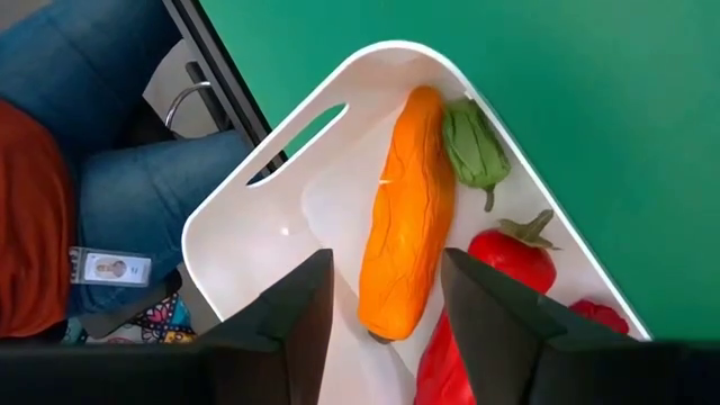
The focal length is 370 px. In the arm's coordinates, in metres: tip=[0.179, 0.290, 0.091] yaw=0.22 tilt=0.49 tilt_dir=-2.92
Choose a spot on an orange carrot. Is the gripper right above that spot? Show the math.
Orange carrot: at (407, 214)
Spot straight below the gripper: (457, 190)
Offset right in the image ≈ -0.017 m
Offset up in the image ≈ -0.007 m
Image right, in the arm's axes = (cos(yaw), sin(yaw)) = (cos(0.22), sin(0.22)) = (0.976, 0.218)
Image up, in the arm's axes = (-sin(yaw), cos(yaw)) = (-0.218, 0.976)
Move = offset right · image right + offset up · image up = -0.017 · (0.976, 0.218) + (-0.007) · (-0.218, 0.976) = (-0.015, -0.011) m
Goal = tip + move = (0.179, 0.290) + (-0.015, -0.011) = (0.164, 0.279) m
Length of the move = √((-0.015)² + (-0.011)²) = 0.019 m
Lined up (within 0.02 m)? 0.019 < 0.02, so yes
